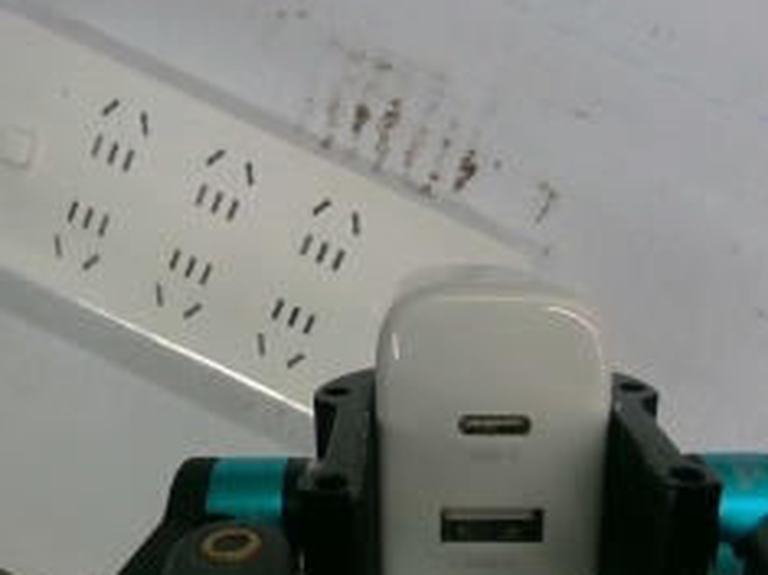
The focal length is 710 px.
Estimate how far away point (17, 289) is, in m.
0.293
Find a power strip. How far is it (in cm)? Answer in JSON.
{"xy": [200, 230], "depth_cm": 25.4}
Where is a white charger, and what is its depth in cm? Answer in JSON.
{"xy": [495, 374], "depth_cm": 9.4}
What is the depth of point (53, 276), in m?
0.261
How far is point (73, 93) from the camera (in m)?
0.251
